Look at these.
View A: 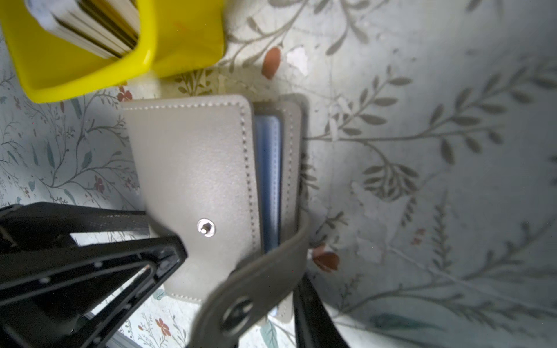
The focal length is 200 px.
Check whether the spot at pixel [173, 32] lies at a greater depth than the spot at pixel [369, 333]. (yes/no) No.
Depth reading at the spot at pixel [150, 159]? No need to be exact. 9 centimeters.
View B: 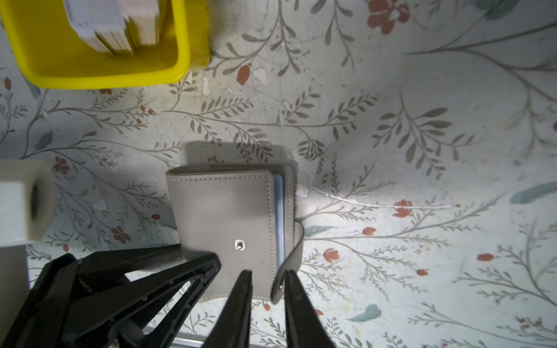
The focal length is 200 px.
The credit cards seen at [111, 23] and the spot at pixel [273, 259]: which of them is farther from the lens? The spot at pixel [273, 259].
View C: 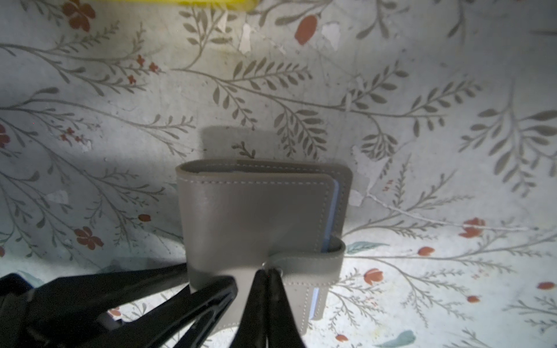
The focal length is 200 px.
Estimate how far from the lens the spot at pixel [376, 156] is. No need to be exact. 10 centimeters.
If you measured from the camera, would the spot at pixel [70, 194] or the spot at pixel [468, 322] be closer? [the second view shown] The spot at pixel [468, 322].
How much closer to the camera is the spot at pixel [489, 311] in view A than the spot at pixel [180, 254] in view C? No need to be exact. 6 centimeters.
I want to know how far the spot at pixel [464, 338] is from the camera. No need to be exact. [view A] 7 centimeters.
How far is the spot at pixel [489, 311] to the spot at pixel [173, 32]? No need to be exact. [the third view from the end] 13 centimeters.
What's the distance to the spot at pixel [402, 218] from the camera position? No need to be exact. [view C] 11 centimeters.
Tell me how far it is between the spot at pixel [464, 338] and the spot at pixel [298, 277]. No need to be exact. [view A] 6 centimeters.
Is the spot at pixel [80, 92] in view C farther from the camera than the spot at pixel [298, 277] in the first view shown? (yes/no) Yes.
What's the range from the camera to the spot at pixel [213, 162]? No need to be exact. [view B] 14 centimeters.
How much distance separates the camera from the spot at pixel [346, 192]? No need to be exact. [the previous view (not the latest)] 13 centimeters.
